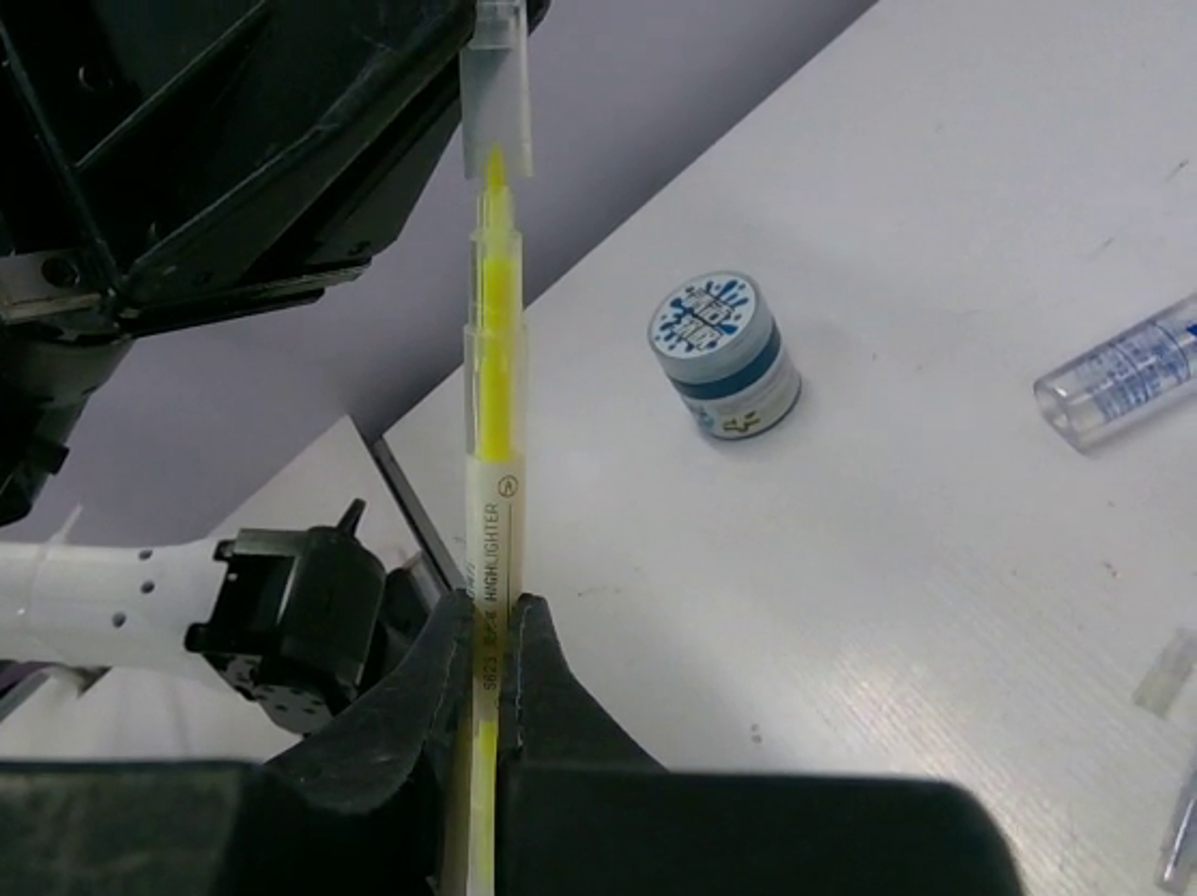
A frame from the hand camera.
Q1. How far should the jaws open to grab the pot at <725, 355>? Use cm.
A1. Probably around 6.2 centimetres.

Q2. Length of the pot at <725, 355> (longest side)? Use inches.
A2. I'd put the pot at <725, 355> at 3.7 inches.

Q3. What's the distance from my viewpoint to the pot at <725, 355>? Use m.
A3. I'd estimate 0.429 metres.

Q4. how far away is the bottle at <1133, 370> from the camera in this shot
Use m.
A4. Looks like 0.351 metres.

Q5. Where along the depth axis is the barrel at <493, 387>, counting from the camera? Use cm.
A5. I'd say 12.8 centimetres.

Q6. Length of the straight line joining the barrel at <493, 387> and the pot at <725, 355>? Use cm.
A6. It comes to 32.4 centimetres.

